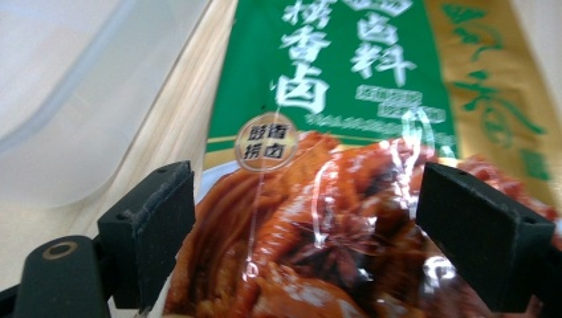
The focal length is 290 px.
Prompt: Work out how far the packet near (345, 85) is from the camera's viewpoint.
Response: The packet near (345, 85) sits about 127 millimetres away.

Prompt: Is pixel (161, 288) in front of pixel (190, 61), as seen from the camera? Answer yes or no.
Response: yes

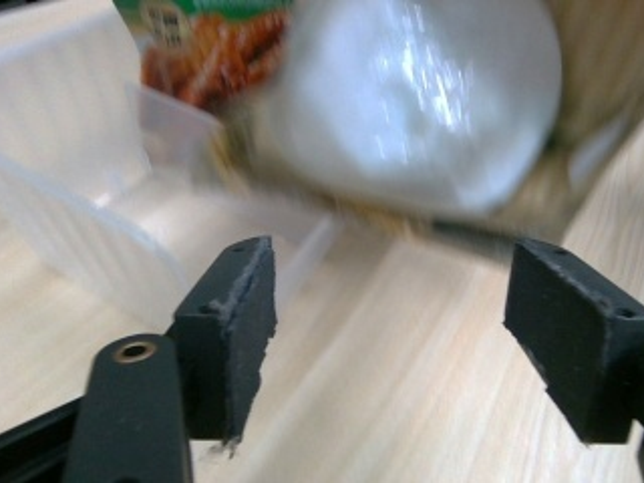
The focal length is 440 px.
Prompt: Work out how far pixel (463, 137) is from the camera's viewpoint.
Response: Pixel (463, 137) sits about 141 millimetres away.

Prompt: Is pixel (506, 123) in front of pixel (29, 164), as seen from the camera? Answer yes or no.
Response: yes

